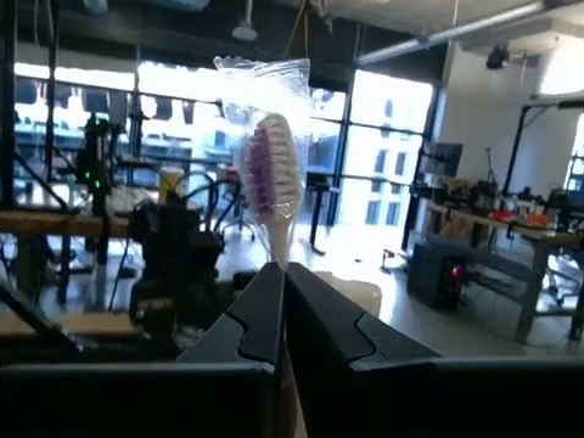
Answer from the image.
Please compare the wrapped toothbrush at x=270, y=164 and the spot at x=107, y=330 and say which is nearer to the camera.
The wrapped toothbrush at x=270, y=164.
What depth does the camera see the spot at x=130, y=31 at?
12.5 ft.
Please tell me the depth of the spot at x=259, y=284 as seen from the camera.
0.3 ft.
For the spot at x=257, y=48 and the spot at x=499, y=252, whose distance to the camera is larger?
The spot at x=257, y=48.
